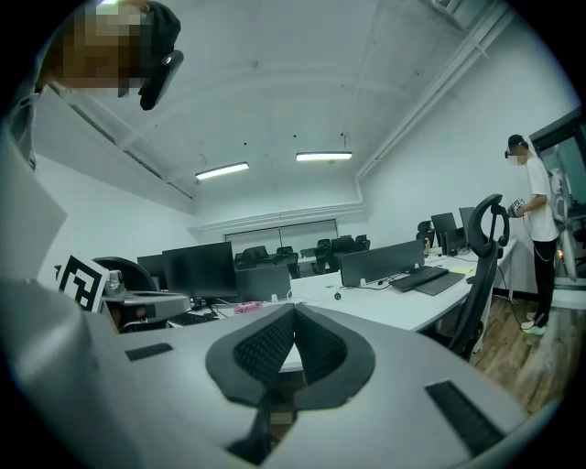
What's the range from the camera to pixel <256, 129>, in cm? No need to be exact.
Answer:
233 centimeters
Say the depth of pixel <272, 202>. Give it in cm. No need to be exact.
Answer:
391 centimeters
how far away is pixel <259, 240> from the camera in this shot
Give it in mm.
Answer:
4235 millimeters
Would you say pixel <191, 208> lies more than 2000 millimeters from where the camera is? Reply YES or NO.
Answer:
YES
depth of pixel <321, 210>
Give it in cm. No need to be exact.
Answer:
373 centimeters
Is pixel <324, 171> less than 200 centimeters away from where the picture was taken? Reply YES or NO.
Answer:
NO
